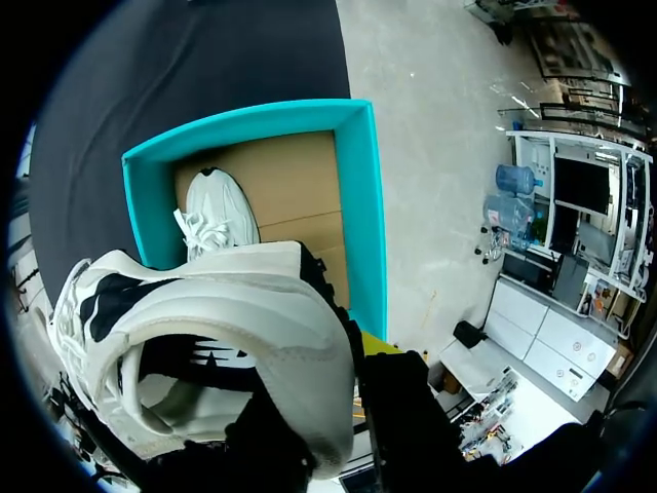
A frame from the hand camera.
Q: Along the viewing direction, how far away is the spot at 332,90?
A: 1.0 feet
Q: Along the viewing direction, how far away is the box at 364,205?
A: 0.9 feet
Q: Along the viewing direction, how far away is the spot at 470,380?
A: 5.9 feet
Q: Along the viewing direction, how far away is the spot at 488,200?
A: 5.4 feet
